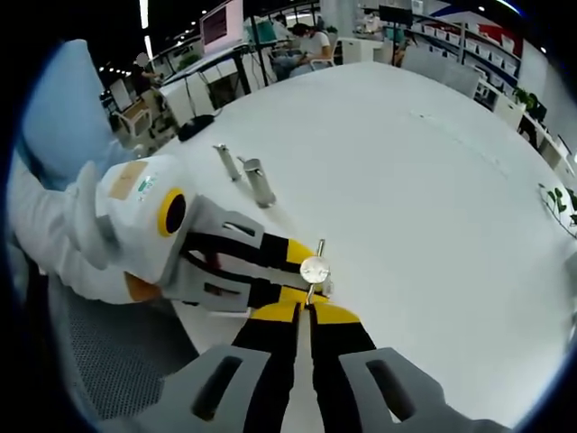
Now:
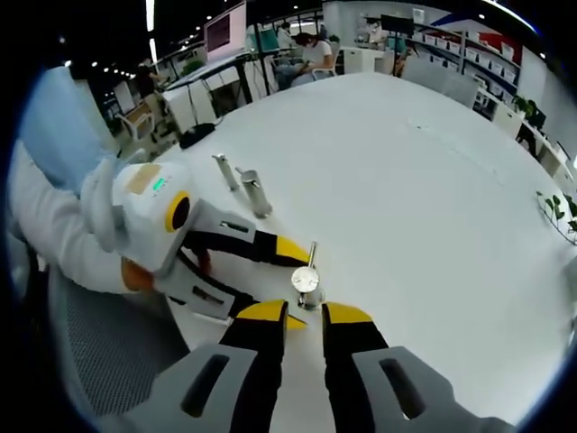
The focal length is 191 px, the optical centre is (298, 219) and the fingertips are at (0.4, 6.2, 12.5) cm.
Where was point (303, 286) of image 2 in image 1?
[313, 277]
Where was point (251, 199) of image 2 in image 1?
[253, 188]
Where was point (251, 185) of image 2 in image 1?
[254, 173]
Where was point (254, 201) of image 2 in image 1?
[257, 190]
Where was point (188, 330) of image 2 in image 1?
[197, 334]
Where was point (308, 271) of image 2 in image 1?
[318, 260]
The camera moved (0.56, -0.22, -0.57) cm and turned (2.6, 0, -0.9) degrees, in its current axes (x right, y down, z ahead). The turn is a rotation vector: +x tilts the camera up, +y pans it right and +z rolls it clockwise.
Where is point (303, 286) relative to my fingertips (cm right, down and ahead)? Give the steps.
Same point in image 1: (313, 277)
Lens distortion: small
Corrected for the turn = (313, 277) rotated by (-2.6, 0, 0.9) degrees = (312, 287)
Parallax in x = 312 − 303 = 9 px, too small to triangulate
Depth by eye ≈ 12.5 cm
Right of the camera ≈ 0.3 cm
Down from the camera ≈ 4.6 cm
From the fingertips = (right, down, depth) − fingertips = (0.3, 4.6, 12.5) − (0.4, 6.2, 12.5) = (-0.1, -1.6, 0.0) cm
Would closing now pinch that exact spot? maybe
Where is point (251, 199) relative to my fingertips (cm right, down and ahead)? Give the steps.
Same point in image 1: (253, 188)
Lens distortion: small
Corrected for the turn = (253, 188) rotated by (-2.6, 0, 0.9) degrees = (254, 196)
Parallax in x = 254 − 251 = 3 px, too small to triangulate
Depth by eye ≈ 22.2 cm
Right of the camera ≈ -5.7 cm
Down from the camera ≈ -2.3 cm
From the fingertips = (right, down, depth) − fingertips = (-5.7, -2.3, 22.2) − (0.4, 6.2, 12.5) = (-6.1, -8.5, 9.7) cm
Would closing now pinch that exact spot? no
